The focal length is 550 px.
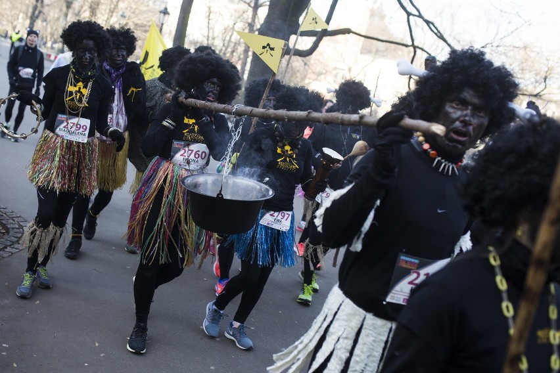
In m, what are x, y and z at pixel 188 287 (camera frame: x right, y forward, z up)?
(-0.90, 5.41, -0.99)

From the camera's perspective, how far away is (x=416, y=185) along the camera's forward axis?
2172 millimetres

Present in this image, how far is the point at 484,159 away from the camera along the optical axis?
63.6 inches

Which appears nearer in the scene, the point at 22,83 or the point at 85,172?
the point at 85,172

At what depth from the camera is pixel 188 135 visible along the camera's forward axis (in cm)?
402

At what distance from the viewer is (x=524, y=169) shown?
57.2 inches

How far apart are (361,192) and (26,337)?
284cm

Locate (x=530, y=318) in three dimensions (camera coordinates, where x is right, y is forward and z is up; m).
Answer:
(0.51, 1.12, -0.27)

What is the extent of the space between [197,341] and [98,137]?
260 cm

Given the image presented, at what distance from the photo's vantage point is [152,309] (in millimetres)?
4684

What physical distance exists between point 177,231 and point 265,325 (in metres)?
1.50

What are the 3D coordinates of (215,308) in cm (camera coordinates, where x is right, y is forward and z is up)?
(-52, 444, -98)

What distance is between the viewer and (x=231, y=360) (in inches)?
163

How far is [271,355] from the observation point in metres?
4.41

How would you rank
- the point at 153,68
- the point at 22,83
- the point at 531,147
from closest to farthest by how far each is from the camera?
the point at 531,147
the point at 153,68
the point at 22,83

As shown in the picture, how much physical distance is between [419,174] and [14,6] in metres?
60.0

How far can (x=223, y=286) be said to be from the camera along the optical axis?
5.20m

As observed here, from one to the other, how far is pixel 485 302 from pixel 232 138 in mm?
2458

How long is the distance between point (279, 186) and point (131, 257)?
2155mm

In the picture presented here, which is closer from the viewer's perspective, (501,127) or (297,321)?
(501,127)

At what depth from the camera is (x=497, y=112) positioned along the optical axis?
2369 millimetres

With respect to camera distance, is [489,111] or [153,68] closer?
[489,111]

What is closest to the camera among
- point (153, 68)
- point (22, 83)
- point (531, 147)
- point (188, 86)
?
point (531, 147)
